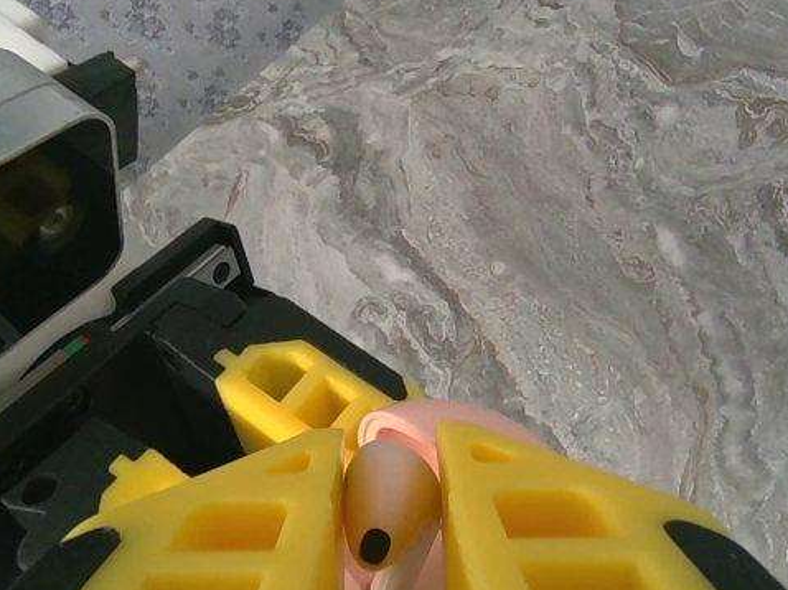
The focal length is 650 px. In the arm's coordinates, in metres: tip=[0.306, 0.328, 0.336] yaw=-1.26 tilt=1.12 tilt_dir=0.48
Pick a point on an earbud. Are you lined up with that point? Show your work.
Earbud: at (386, 498)
Going straight down, the gripper lands at: (390, 455)
Gap right in the image ≈ 0.002 m
Gap up in the image ≈ -0.008 m
Image right, in the arm's axes = (cos(yaw), sin(yaw)) = (cos(-1.26), sin(-1.26)) = (0.306, -0.952)
Image up, in the arm's axes = (-sin(yaw), cos(yaw)) = (0.952, 0.306)
Move = gap right × image right + gap up × image up = 0.002 × (0.306, -0.952) + (-0.008) × (0.952, 0.306) = (-0.007, -0.004) m
New position = tip + move = (0.306, 0.328) + (-0.007, -0.004) = (0.299, 0.324) m
Length of the move = √((-0.007)² + (-0.004)²) = 0.008 m
Lined up (within 0.02 m)? 0.008 < 0.02, so yes
